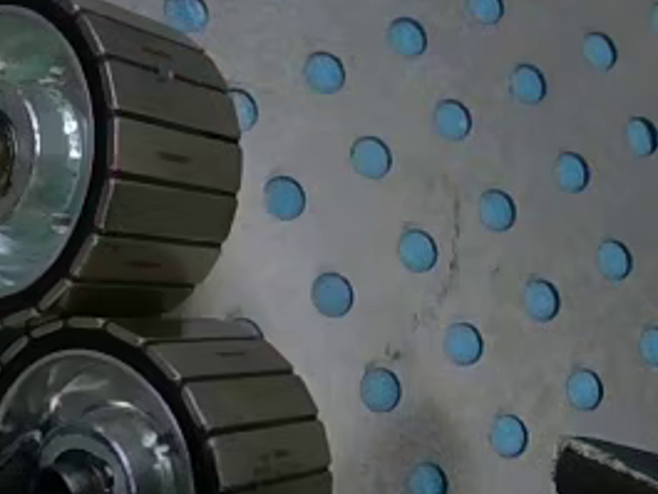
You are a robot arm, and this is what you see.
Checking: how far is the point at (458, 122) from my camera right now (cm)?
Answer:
15.5 centimeters from the camera.
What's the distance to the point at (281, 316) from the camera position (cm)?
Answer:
Estimated at 13.6 centimeters.
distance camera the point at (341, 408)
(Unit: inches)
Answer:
Its depth is about 5.4 inches.
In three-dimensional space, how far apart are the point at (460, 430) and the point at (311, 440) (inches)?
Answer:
Straight line: 1.5 inches.
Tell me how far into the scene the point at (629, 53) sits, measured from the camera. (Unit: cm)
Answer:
17.2 centimeters or so.
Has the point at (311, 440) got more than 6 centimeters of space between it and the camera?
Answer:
yes
